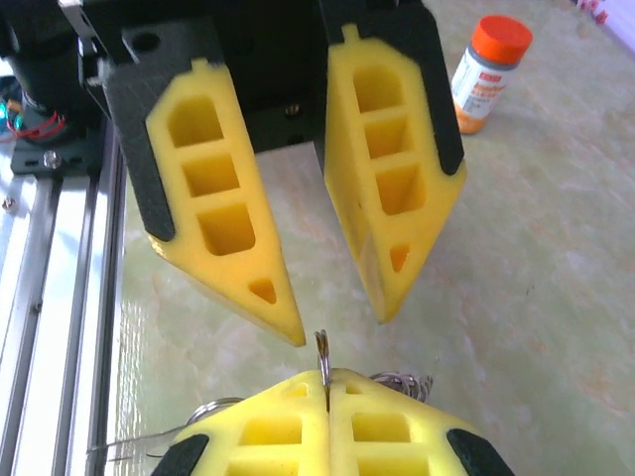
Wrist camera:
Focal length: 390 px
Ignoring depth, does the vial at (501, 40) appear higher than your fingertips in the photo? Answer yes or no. Yes.
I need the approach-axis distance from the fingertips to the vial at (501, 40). 12.6 in.
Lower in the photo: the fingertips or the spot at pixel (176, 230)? The fingertips.
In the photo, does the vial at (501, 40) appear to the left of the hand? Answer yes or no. No.
